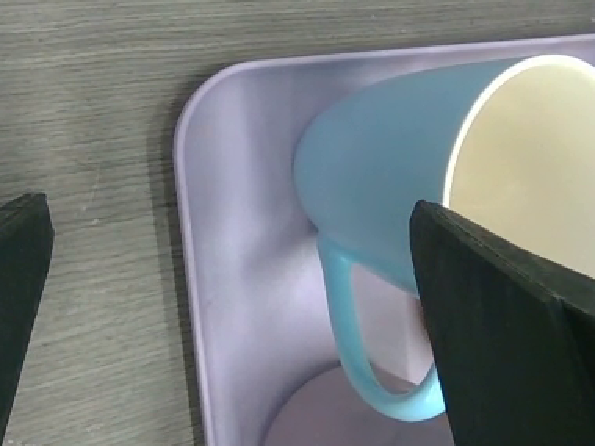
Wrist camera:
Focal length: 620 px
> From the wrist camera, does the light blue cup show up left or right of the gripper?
right
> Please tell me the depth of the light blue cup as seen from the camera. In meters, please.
0.211
